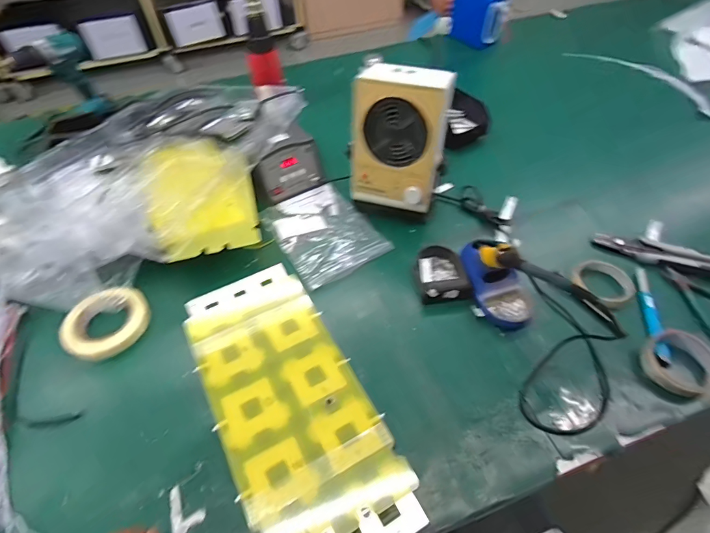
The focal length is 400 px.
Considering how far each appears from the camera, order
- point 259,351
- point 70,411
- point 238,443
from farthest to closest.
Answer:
1. point 70,411
2. point 259,351
3. point 238,443

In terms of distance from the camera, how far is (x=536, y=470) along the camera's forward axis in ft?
1.533

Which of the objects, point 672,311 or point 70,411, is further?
point 672,311

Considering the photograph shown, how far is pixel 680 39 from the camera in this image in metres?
1.120

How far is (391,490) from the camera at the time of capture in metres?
0.338

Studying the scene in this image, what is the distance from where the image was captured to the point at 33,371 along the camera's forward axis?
22.63 inches

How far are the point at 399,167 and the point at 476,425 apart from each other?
0.407 m

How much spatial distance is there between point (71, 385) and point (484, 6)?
1.268 metres

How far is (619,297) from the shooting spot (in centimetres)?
61.2

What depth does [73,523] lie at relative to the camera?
44.5cm

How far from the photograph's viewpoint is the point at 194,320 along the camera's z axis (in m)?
0.458

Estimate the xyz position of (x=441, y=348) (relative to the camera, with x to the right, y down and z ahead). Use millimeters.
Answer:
(124, 118, 569)

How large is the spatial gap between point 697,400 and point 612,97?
103.2cm

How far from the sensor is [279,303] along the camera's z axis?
1.537 ft

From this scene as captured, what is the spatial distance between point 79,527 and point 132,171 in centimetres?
53.2

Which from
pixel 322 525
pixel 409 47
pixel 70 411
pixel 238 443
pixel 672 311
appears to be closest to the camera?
pixel 322 525

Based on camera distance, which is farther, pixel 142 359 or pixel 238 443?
pixel 142 359

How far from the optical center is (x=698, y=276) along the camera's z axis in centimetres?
63.1

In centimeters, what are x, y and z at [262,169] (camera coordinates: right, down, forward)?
(-17.4, -18.4, 74.9)

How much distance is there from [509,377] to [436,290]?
158 millimetres

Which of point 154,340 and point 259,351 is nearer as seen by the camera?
point 259,351

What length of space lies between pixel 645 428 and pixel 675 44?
1.184 meters

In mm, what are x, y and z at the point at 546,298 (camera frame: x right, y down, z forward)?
(302, 50, 625)
